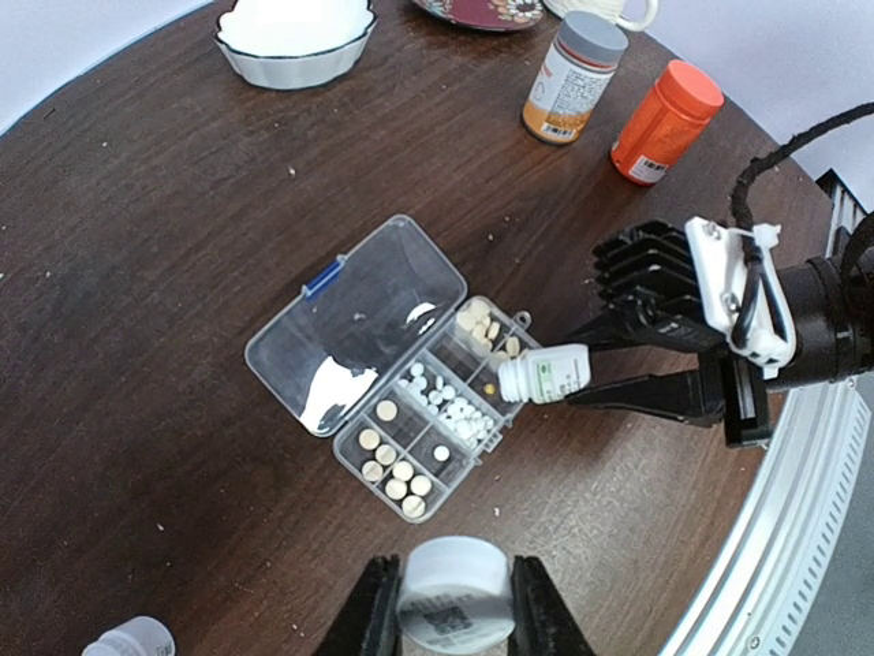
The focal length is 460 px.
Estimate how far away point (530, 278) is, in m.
0.310
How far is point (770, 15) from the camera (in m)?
0.382
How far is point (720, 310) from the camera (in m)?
0.120
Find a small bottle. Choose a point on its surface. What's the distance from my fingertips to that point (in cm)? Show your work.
Where the fingertips would meet: pixel (453, 580), depth ≈ 9.3 cm
Small bottle: pixel (548, 375), depth ≈ 23.0 cm
Forward = object depth - fingertip depth = 23.0 - 9.3 = 13.7 cm
Right of the fingertips ≈ 5.0 cm
Down from the fingertips ≈ -3.6 cm
Straight-line distance = √(forward² + right² + down²) = √(13.7² + 5.0² + (-3.6)²) = 15.0 cm
